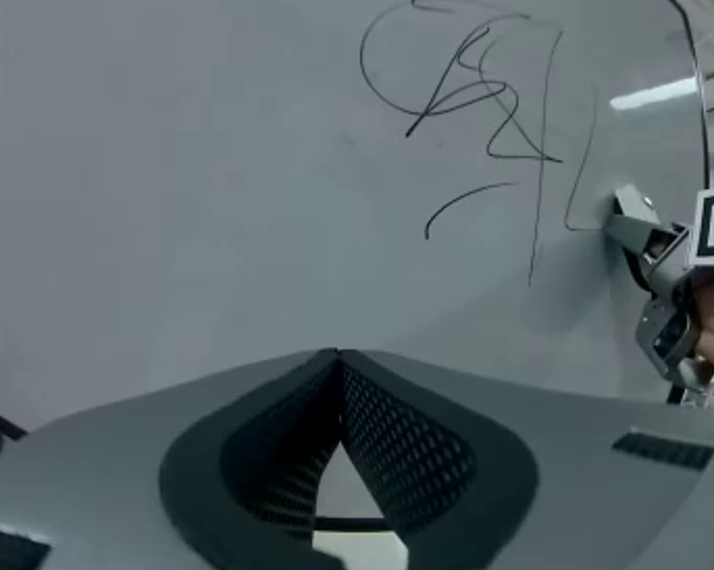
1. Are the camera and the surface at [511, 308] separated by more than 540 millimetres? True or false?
false
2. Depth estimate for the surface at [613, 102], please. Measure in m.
It's 0.286 metres away.
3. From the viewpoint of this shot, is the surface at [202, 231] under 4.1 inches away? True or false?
false
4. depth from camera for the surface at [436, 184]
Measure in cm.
That's 24.5 centimetres.
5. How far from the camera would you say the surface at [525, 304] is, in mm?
Depth: 291 millimetres.
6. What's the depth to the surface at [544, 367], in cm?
I'd say 31.5 centimetres.
